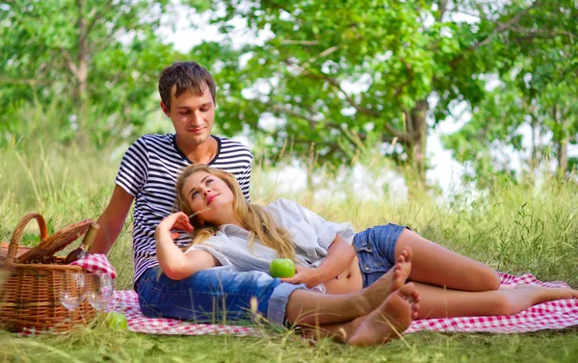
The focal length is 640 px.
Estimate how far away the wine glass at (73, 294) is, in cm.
265.4
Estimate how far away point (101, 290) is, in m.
2.75
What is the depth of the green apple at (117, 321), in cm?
262.1
